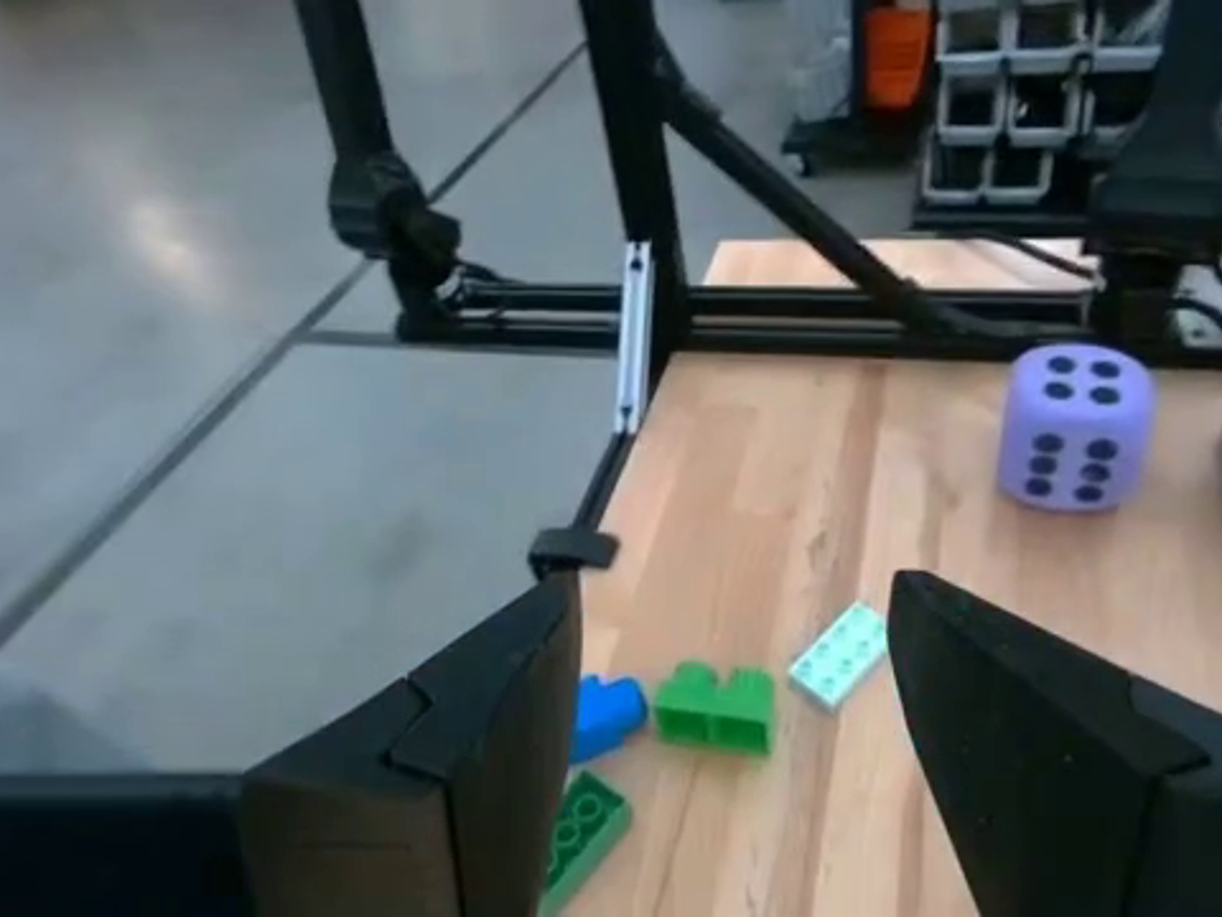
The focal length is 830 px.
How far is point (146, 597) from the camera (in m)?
1.799
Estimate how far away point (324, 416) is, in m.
2.188
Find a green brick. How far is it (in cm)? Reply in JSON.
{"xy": [714, 714], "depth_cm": 43.4}
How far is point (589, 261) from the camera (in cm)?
249.0
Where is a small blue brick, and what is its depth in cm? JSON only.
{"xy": [612, 711], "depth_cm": 44.8}
